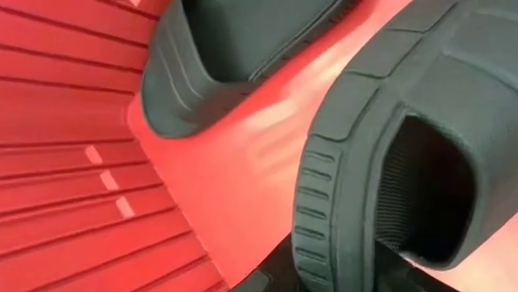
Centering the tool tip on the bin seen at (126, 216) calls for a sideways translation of 17.3 cm left.
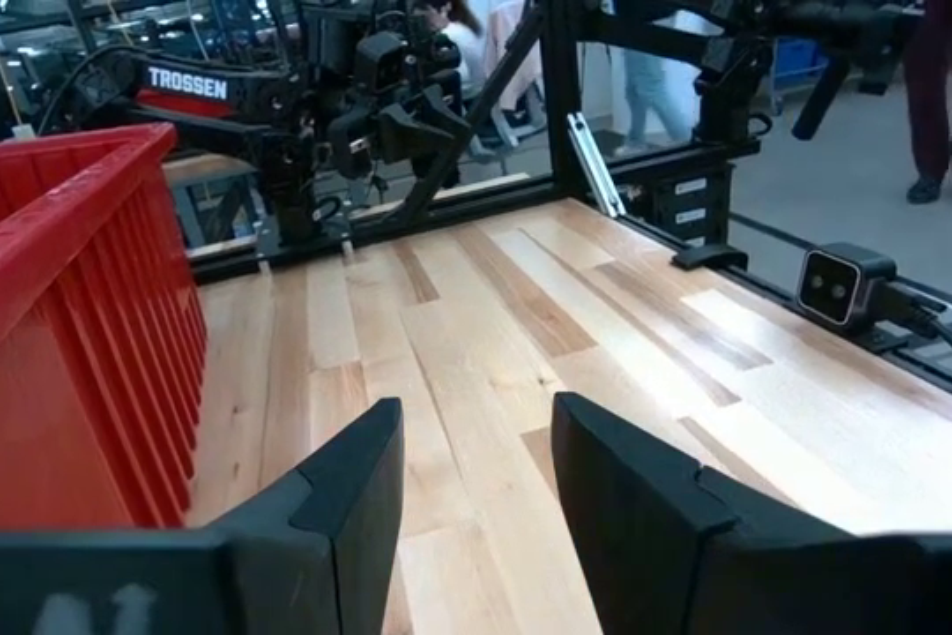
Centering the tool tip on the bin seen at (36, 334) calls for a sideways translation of 14.4 cm left.
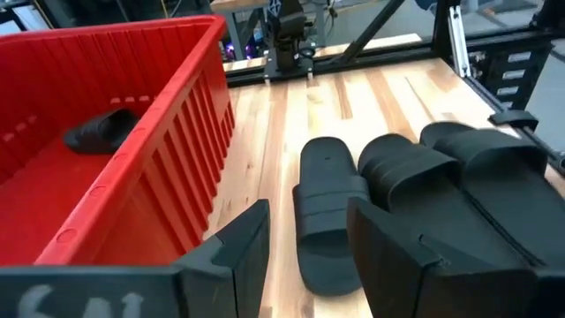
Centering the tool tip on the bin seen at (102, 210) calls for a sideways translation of 11.5 cm left.
